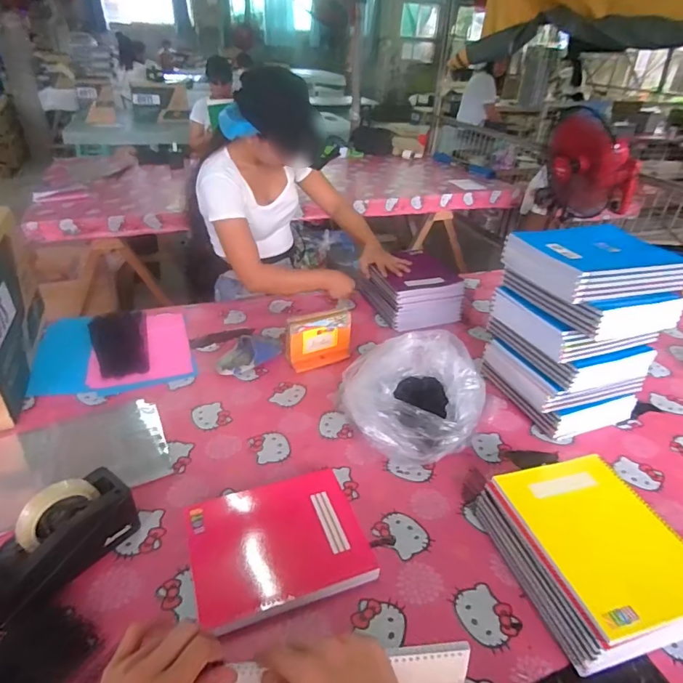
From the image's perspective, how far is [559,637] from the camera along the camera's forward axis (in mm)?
619

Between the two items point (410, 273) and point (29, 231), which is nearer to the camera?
point (410, 273)

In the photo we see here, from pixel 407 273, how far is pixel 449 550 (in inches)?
32.66

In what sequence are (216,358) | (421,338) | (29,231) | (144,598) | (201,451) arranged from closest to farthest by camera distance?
(144,598), (201,451), (421,338), (216,358), (29,231)

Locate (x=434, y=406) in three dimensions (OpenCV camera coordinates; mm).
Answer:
(188, 132, 958)

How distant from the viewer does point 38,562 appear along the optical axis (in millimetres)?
628

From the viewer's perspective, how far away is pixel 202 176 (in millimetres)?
1330

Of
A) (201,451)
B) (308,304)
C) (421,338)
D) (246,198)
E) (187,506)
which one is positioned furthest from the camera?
(308,304)

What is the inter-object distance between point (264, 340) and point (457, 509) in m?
0.63

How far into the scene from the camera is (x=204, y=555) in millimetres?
700

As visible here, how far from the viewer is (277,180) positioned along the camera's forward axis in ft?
4.68

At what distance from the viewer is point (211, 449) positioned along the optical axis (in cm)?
90.1

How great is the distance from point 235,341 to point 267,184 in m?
0.51

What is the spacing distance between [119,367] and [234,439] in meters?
0.37

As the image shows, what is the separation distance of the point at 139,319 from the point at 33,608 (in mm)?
816

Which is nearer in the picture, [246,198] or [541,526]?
[541,526]

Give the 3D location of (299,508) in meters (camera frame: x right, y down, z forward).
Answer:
(-0.067, 0.268, 0.759)

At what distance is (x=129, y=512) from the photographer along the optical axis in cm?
72.0

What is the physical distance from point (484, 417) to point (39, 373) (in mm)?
1044

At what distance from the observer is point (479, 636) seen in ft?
2.06

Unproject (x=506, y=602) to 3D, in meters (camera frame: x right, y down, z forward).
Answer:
(0.233, 0.370, 0.668)

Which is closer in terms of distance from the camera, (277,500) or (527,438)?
(277,500)

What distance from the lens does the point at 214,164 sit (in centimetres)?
129.2
